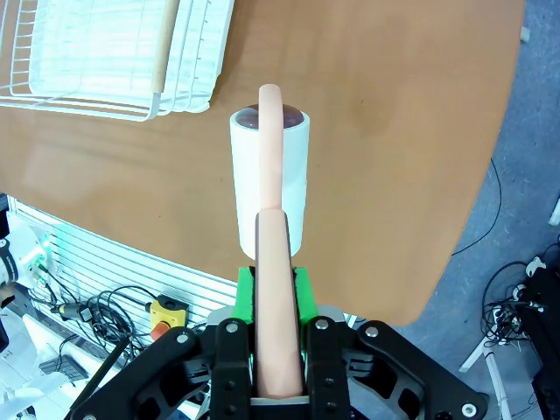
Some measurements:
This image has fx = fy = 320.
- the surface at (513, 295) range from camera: 124 centimeters
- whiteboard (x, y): not in the image
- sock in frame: no
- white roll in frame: yes
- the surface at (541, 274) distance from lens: 109 centimeters
